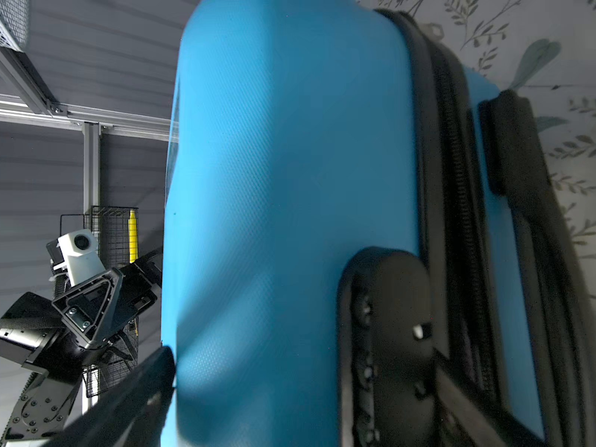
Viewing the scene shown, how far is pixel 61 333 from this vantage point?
345mm

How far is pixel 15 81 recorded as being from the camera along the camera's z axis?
1.580 feet

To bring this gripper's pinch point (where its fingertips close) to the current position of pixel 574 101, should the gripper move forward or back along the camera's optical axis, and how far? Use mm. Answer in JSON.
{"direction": "forward", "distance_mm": 52}

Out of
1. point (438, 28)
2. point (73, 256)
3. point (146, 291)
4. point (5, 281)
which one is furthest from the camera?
point (5, 281)

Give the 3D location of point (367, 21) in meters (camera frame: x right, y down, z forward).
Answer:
(0.024, -0.064, 0.084)

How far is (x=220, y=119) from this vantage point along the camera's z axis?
74 millimetres

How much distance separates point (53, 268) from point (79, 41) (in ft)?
1.22

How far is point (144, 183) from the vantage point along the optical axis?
717mm

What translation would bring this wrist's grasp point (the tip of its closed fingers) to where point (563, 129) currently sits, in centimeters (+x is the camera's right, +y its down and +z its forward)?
(16.3, -10.2, 5.6)

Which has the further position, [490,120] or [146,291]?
[146,291]

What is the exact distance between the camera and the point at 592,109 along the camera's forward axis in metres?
0.14

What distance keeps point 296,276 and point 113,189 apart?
78.9cm

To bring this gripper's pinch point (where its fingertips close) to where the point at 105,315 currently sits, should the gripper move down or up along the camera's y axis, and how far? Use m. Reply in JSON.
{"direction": "down", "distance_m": 0.049}

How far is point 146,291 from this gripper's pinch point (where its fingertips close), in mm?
386

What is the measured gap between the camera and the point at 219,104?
7.4 centimetres

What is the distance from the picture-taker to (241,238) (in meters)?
0.07

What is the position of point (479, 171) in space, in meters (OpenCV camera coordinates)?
(0.073, -0.020, 0.101)

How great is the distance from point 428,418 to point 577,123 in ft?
0.59

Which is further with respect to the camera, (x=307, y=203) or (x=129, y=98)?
(x=129, y=98)

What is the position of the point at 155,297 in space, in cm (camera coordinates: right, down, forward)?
(-22.8, 11.1, 40.3)

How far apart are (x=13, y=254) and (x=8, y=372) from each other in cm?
24.4

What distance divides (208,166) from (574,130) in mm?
207

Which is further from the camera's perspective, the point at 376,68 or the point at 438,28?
the point at 438,28

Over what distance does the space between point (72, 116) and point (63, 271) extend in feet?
1.63

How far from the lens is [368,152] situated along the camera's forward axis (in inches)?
3.27

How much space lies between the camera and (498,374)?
94 mm

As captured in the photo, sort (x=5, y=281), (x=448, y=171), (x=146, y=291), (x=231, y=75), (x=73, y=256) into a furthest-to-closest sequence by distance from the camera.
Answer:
(x=5, y=281), (x=146, y=291), (x=73, y=256), (x=448, y=171), (x=231, y=75)
